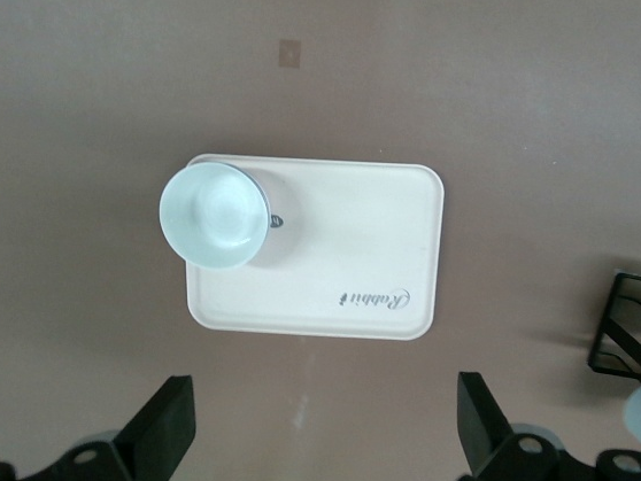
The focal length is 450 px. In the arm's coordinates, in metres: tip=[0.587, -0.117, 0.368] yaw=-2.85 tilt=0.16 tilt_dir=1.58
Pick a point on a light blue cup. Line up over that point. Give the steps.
Light blue cup: at (213, 208)
Going straight down, the gripper lands at: (361, 190)
Offset right in the picture ≈ -0.173 m
Offset up in the picture ≈ -0.015 m
Picture right, in the arm's axes = (cos(yaw), sin(yaw)) = (cos(-2.85), sin(-2.85)) = (-0.958, -0.287)
Picture up, in the arm's axes = (-sin(yaw), cos(yaw)) = (0.287, -0.958)
Move = offset right * picture right + offset up * picture up = -0.173 * (-0.958, -0.287) + (-0.015) * (0.287, -0.958) = (0.161, 0.064) m
Target = tip + move = (0.587, -0.117) + (0.161, 0.064) = (0.748, -0.053) m
Distance to move = sqrt(0.161^2 + 0.064^2) = 0.173 m
Lined up already (within 0.02 m)? 0.173 >= 0.02, so no
